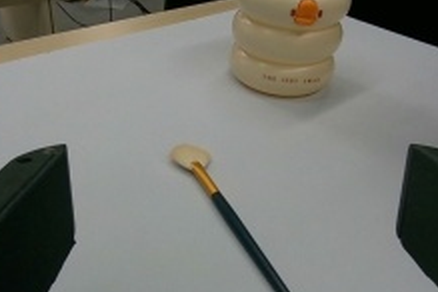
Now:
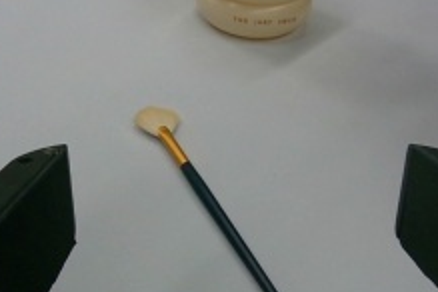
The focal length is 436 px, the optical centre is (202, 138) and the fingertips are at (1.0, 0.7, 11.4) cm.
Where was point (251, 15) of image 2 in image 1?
[279, 73]
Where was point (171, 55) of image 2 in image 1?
[203, 105]
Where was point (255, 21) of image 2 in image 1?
[282, 79]
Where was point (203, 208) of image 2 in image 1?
[231, 232]
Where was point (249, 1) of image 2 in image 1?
[277, 61]
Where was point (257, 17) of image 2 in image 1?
[284, 75]
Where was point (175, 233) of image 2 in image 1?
[203, 252]
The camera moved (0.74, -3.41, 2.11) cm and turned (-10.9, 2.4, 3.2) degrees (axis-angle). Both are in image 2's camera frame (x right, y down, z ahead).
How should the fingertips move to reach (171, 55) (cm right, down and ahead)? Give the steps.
In image 1: (203, 105)
Lens distortion: small
Without the rotation = (203, 105) rotated by (10.9, -2.4, -3.2) degrees = (180, 20)
Shift in y = 20 - 55 = -35 px
Pixels from centre = 20 - 138 = -118 px
Depth = (focal length × move down - pixels from centre × move ahead) / shift = (436 × (-3.41) - (-118) × 2.11) / (-35) = (-1486.76 - (-248.98)) / (-35) = -1237.78 / (-35) = 35.4 cm
Right of the camera = (x - centre x) × depth / focal length = (171 - 202) × 35.4 / 436 = -2.5 cm
Down from the camera = (y - centre y) × depth / focal length = (55 - 138) × 35.4 / 436 = -6.7 cm
Offset = (right, down, depth) - fingertips = (-2.5, -6.7, 35.4) - (1.0, 0.7, 11.4) = (-3.5, -7.4, 24.0) cm
Between the fingers? no
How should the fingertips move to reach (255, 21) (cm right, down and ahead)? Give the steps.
In image 1: (282, 79)
Lens distortion: small
Without the rotation = (282, 79) rotated by (10.9, -2.4, -3.2) degrees = (261, -12)
Shift in y = -12 - 21 = -33 px
Pixels from centre = -12 - 138 = -150 px
Depth = (focal length × move down - pixels from centre × move ahead) / shift = (436 × (-3.41) - (-150) × 2.11) / (-33) = (-1486.76 - (-316.5)) / (-33) = -1170.26 / (-33) = 35.5 cm
Right of the camera = (x - centre x) × depth / focal length = (255 - 202) × 35.5 / 436 = 4.3 cm
Down from the camera = (y - centre y) × depth / focal length = (21 - 138) × 35.5 / 436 = -9.5 cm
Offset = (right, down, depth) - fingertips = (4.3, -9.5, 35.5) - (1.0, 0.7, 11.4) = (3.3, -10.2, 24.1) cm
Between the fingers? no
